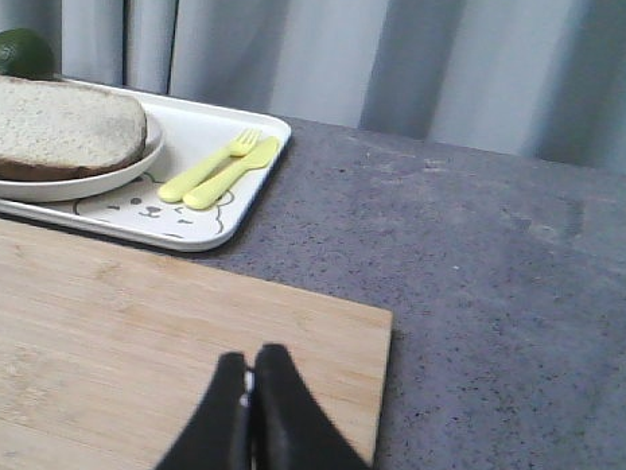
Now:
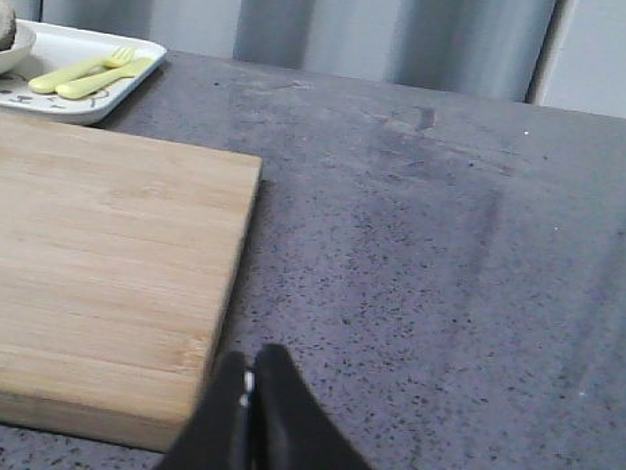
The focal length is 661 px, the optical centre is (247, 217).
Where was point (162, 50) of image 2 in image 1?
[287, 129]
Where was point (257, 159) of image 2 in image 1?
[387, 314]
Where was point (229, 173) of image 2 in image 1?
[358, 340]
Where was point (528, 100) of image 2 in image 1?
out of view
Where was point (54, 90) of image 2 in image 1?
[181, 200]
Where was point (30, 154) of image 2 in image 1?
[159, 315]
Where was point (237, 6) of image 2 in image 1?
[366, 74]
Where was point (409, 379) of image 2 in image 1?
out of view
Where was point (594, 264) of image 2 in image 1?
out of view
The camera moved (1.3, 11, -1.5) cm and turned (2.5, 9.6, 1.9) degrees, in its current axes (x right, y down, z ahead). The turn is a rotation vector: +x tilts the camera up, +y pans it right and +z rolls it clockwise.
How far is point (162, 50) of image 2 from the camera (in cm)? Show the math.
Match in image 1: (287, 129)
Lens distortion: small
With the camera's turn undone = (287, 129) rotated by (-2.5, -9.6, -1.9) degrees = (174, 159)
Shift in y = 159 − 50 = 109 px
Pixels from centre = 159 − 217 = -58 px
Depth = (focal length × move down − pixels from centre × move ahead) ÷ shift = (661 × 11 − (-58) × (-1.5)) ÷ 109 = (7271 − 87) ÷ 109 = 7184 ÷ 109 = 65.9 cm
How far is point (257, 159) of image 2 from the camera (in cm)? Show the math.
Match in image 1: (387, 314)
Lens distortion: small
With the camera's turn undone = (387, 314) rotated by (-2.5, -9.6, -1.9) degrees = (278, 339)
Shift in y = 339 − 159 = 180 px
Pixels from centre = 339 − 217 = 122 px
Depth = (focal length × move down − pixels from centre × move ahead) ÷ shift = (661 × 11 − 122 × (-1.5)) ÷ 180 = (7271 − (-183)) ÷ 180 = 7454 ÷ 180 = 41.4 cm
